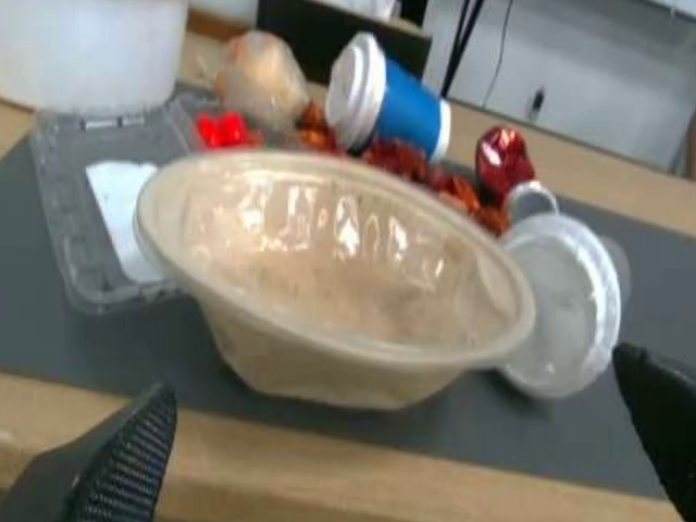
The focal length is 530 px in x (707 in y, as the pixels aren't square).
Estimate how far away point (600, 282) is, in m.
0.283
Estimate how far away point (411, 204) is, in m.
0.314
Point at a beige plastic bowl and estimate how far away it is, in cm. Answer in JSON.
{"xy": [345, 289], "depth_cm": 31.1}
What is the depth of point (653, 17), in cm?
263.1
